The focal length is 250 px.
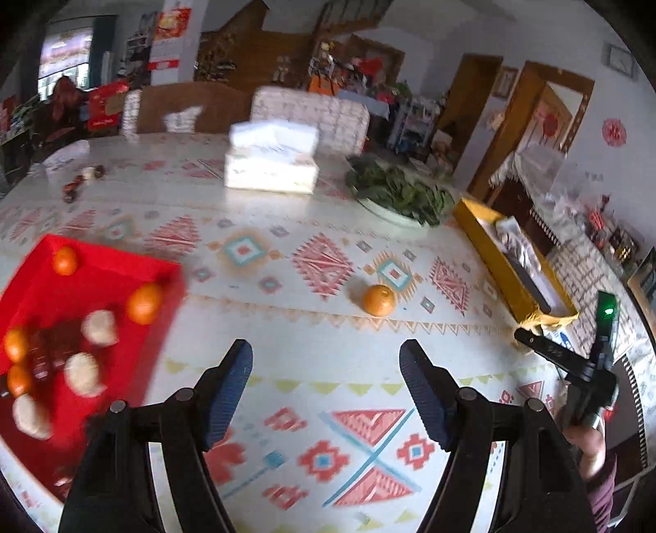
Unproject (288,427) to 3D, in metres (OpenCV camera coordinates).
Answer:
(-0.028, 0.111, 0.160)

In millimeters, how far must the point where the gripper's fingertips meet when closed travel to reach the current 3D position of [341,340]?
98

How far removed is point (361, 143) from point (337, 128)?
105 millimetres

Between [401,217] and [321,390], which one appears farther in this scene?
[401,217]

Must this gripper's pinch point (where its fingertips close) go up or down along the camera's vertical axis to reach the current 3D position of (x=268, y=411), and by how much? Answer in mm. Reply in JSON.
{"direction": "down", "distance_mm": 66}

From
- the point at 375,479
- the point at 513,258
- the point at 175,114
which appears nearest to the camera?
the point at 375,479

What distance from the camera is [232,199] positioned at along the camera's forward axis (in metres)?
0.34

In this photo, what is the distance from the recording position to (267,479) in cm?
12.9

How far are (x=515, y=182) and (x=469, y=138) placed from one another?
172.1cm

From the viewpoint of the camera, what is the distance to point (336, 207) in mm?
386

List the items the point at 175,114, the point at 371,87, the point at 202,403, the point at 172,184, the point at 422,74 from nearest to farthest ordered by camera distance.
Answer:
1. the point at 202,403
2. the point at 172,184
3. the point at 175,114
4. the point at 371,87
5. the point at 422,74

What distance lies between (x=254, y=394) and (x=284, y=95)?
0.85 m

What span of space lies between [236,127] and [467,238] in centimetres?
46.4

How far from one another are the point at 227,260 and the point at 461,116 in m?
3.89

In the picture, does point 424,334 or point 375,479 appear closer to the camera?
point 375,479

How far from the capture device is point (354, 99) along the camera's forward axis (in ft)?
7.24

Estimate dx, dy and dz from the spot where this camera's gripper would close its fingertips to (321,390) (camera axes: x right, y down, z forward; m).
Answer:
(-0.004, 0.056, 0.057)

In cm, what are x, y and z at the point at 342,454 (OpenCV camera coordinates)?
(1.1, 13.2, 15.3)

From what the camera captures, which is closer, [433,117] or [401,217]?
[401,217]

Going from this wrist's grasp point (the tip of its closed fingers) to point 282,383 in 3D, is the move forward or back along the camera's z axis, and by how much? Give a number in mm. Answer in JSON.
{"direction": "forward", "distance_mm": 53}

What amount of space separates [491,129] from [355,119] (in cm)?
238.3

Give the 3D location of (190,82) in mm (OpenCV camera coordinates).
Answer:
(-453, -643, 556)

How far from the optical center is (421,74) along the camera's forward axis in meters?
3.27

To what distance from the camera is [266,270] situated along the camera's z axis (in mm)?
261

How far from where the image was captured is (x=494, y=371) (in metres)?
0.24

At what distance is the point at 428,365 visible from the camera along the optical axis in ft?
0.28

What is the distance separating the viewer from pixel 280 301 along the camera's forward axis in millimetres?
238
